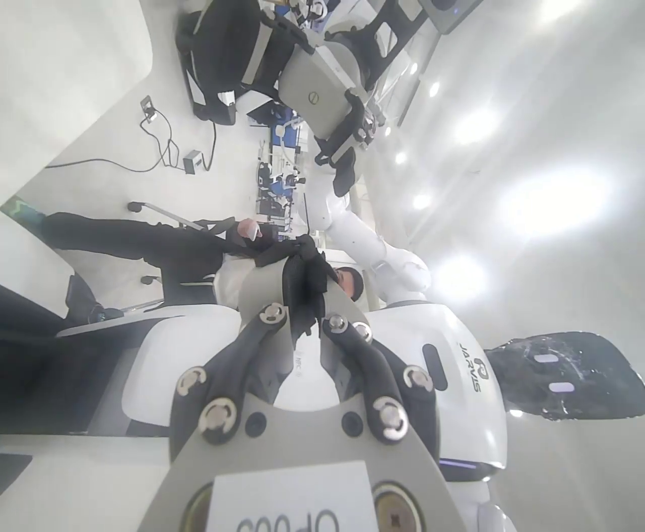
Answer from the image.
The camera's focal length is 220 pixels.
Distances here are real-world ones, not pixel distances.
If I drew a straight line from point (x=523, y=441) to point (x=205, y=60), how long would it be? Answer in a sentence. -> A straight line from point (x=523, y=441) to point (x=205, y=60) would be 467.2cm long.
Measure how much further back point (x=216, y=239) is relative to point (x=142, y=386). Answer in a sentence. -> How much farther point (x=216, y=239) is than point (x=142, y=386) from the camera: 75.6cm.
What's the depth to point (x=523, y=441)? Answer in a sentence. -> From the lens, point (x=523, y=441) is about 293.1cm away.
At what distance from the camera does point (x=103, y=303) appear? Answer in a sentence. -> From the viewpoint of this photo, point (x=103, y=303) is 117.9cm away.
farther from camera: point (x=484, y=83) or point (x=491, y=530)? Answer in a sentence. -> Comparing how far point (x=484, y=83) and point (x=491, y=530) are from the camera, the farther is point (x=484, y=83).
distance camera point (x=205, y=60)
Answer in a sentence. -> From the viewpoint of this photo, point (x=205, y=60) is 14.3cm away.
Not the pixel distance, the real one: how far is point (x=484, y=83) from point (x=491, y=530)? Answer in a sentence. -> The direct distance between point (x=484, y=83) and point (x=491, y=530) works out to 546.8cm.
